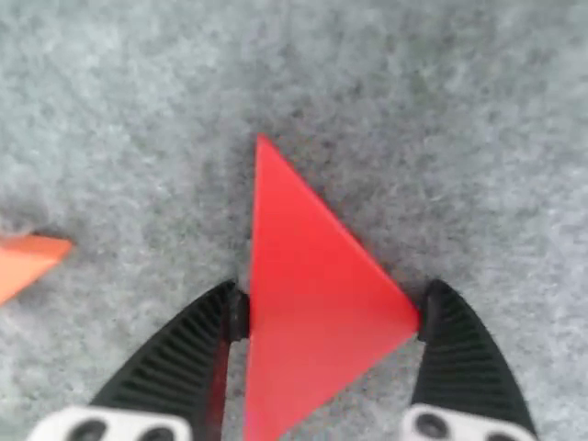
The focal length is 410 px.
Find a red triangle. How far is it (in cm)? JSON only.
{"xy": [329, 312], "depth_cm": 11.2}
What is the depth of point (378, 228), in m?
0.112
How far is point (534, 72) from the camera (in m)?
0.097
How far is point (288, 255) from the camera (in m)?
0.106
